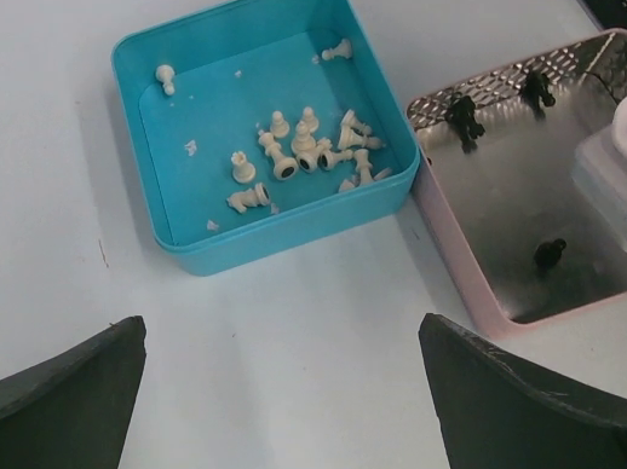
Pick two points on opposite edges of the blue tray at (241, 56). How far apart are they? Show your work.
True size: about 19.5 cm
Edge pixels: (224, 5), (303, 242)
Size in pixels = sqrt((303 - 224)^2 + (242 - 5)^2) = 250 px
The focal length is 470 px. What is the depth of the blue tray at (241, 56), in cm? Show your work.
Distance = focal length * true size / size in pixels = 470 * 19.5 / 250 = 36.7 cm
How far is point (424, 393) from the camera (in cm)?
31.2
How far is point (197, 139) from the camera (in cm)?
38.4
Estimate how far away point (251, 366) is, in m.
0.33
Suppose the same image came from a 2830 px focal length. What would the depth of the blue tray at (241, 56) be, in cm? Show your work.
Distance = focal length * true size / size in pixels = 2830 * 19.5 / 250 = 220.7 cm
